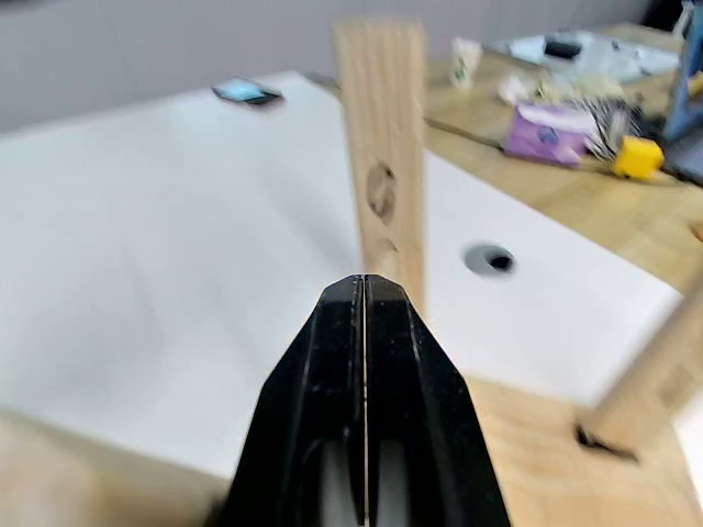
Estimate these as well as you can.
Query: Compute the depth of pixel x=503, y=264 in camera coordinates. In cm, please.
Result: Maybe 39.3 cm.
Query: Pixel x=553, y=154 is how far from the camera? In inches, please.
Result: I'd estimate 22.4 in.
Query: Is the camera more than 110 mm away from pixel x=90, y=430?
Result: yes
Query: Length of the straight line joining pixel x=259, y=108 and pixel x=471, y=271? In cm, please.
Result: I'd say 62.0 cm.
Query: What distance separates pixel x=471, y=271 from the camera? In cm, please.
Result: It's about 38.3 cm away.
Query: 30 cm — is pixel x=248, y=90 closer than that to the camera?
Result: no
